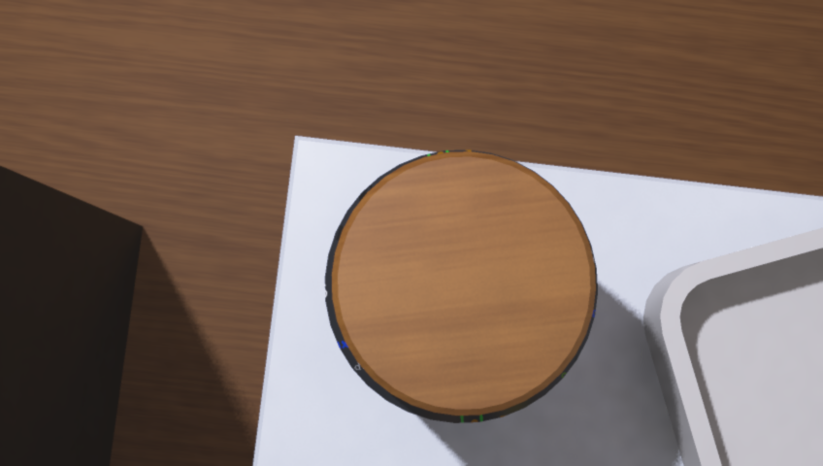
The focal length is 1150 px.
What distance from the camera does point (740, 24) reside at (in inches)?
51.03

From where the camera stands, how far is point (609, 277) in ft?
1.59

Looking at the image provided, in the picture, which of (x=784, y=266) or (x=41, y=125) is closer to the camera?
(x=784, y=266)

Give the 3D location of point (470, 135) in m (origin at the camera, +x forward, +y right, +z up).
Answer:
(1.284, 0.066, 0.109)

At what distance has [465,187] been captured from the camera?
0.36 meters

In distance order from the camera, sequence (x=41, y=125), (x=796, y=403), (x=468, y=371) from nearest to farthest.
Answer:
(x=468, y=371), (x=796, y=403), (x=41, y=125)

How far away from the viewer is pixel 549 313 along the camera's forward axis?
35.2cm

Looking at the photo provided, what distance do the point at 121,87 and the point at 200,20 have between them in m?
0.12

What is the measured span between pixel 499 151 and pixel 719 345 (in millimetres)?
816

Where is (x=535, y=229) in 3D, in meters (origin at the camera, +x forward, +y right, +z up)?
(0.355, 0.038, 0.001)

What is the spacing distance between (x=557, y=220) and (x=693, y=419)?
0.443ft

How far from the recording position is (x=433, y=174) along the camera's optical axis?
357mm

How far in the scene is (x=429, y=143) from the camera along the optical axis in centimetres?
128.4

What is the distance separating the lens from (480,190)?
35.6 cm

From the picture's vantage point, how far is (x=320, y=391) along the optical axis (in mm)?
481

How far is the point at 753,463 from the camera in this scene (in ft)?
1.56

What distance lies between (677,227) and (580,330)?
15.2 cm

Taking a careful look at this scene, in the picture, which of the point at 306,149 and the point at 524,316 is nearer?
the point at 524,316

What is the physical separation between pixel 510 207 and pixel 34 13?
1075 mm

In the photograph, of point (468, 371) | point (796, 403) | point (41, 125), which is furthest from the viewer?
point (41, 125)

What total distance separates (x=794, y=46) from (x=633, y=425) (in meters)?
0.93

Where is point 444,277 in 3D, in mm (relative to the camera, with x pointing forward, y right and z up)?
(354, 10, -14)
